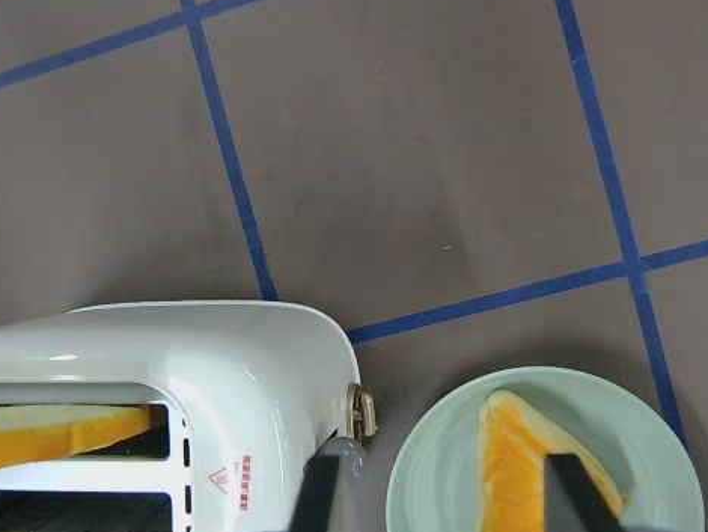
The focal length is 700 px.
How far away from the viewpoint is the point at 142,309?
0.45 meters

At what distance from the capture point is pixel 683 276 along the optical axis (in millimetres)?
437

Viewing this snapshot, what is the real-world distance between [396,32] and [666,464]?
0.33m

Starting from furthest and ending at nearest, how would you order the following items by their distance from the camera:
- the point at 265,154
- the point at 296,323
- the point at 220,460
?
the point at 265,154 → the point at 296,323 → the point at 220,460

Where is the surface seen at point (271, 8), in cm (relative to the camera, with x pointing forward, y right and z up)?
(46.5, -5.5, 17.2)

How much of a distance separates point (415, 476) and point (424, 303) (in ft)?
0.38

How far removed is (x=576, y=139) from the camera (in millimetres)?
439

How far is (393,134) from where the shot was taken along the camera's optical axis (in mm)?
460

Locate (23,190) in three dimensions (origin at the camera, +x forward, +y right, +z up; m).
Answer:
(0.511, -0.236, 0.054)

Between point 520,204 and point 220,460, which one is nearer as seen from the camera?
point 220,460

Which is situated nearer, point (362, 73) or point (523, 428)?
point (523, 428)

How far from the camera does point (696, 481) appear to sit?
426 mm

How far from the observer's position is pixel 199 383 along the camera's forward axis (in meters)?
0.33

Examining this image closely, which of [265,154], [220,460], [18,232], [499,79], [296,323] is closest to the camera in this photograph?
[220,460]

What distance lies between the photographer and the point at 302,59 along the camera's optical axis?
0.47 m

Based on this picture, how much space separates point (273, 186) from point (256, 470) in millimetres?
215

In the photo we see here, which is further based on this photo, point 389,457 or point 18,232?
point 18,232

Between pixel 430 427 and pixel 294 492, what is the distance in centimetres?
15.2

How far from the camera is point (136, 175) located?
495mm

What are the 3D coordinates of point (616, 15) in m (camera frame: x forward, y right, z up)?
(0.426, 0.165, 0.157)

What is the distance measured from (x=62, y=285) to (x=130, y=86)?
15.0cm

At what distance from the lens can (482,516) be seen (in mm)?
439

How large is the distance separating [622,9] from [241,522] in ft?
1.20
